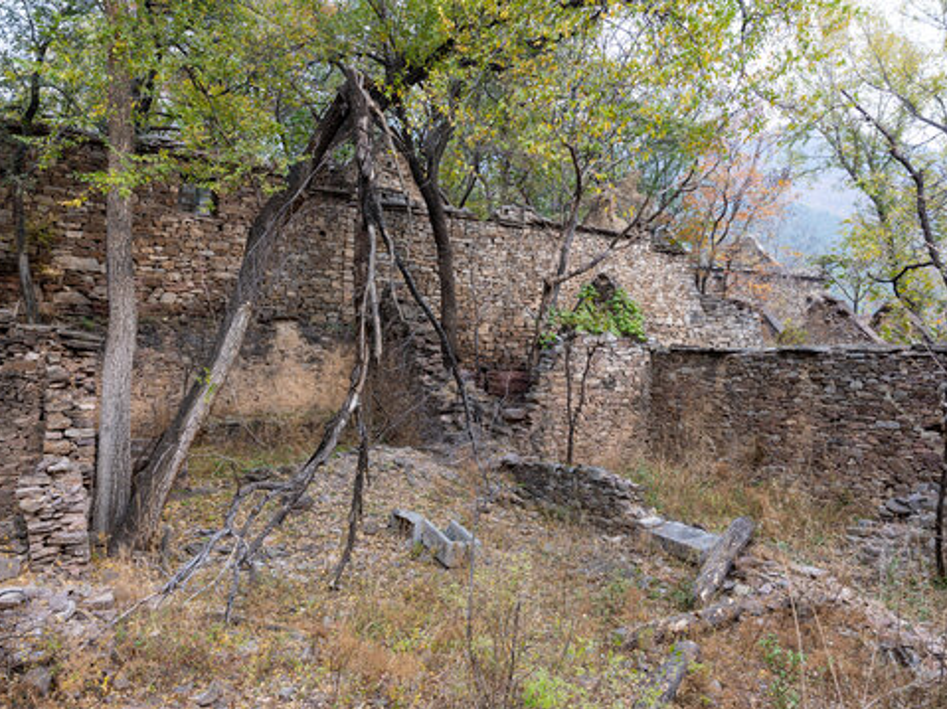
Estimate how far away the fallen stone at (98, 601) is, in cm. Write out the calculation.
Edges: (83, 607), (114, 595)
Physical span ≈ 24.3 cm
Span in pixels = √((114 − 83)² + (607 − 595)²) = 33 px
Focal length ≈ 550 px
Depth = focal length × physical span ÷ span in pixels = 550 × 24.3 ÷ 33 = 405.0 cm
